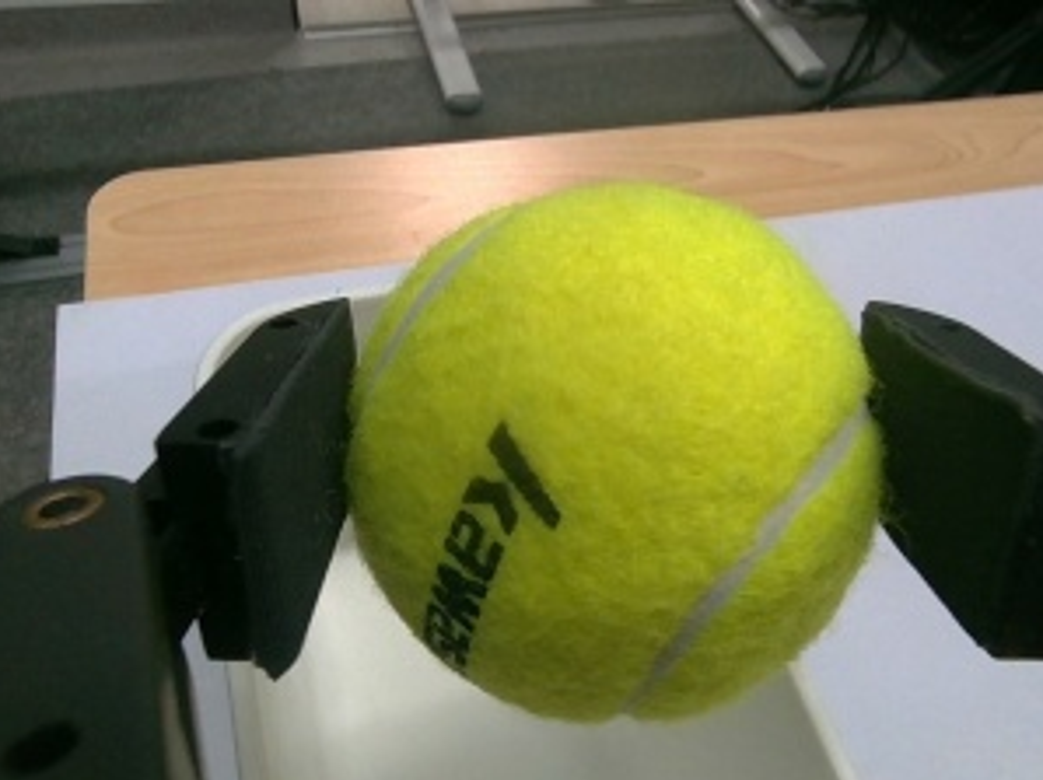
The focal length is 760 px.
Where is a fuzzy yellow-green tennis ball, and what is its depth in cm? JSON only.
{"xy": [614, 473], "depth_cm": 6.2}
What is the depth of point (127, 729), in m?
0.048
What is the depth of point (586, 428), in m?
0.062
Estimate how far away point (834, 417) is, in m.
0.069
